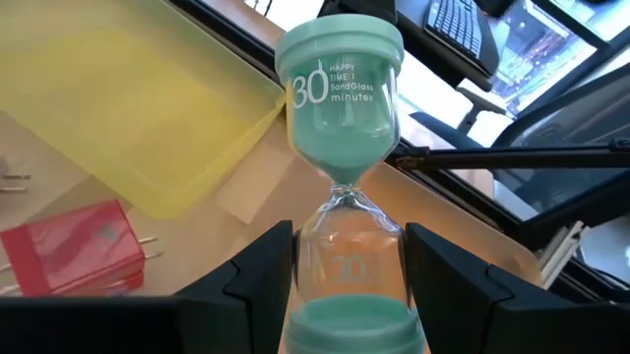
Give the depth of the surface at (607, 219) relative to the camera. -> 38.7 cm
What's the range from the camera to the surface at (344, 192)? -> 9.9 cm
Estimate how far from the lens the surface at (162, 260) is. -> 26.7 cm
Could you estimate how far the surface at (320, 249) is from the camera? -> 9.1 cm
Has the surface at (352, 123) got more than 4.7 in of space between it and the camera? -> no
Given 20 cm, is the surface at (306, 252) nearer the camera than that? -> yes
